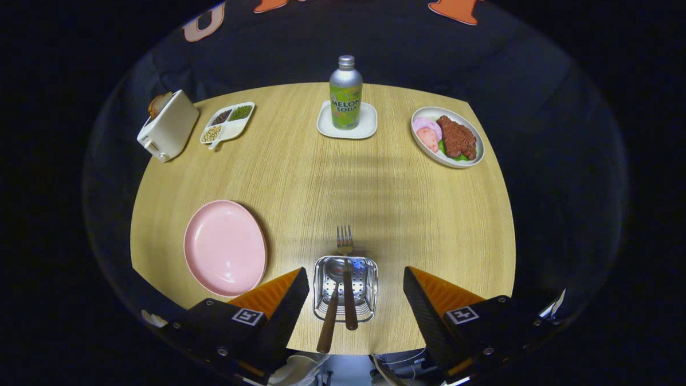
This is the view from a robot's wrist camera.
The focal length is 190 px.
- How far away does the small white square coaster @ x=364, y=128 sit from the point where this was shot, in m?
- 0.389m
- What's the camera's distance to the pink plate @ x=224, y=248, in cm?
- 29.0cm
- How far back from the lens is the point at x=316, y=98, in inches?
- 17.6in
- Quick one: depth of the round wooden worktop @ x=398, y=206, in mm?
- 319mm
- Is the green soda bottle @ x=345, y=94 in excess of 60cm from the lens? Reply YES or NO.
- NO
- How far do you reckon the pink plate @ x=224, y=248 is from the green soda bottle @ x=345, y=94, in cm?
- 38.9cm
